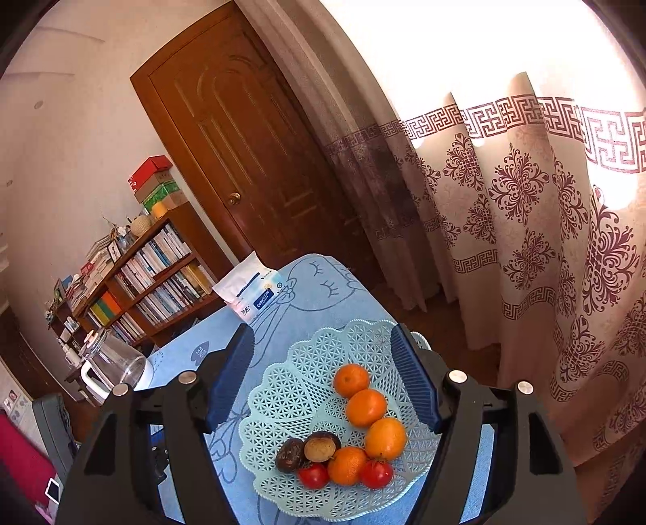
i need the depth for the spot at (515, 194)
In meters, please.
0.296
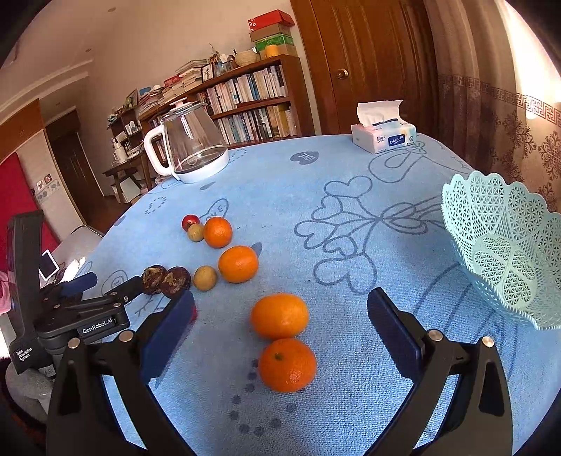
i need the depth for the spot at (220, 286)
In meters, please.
0.220
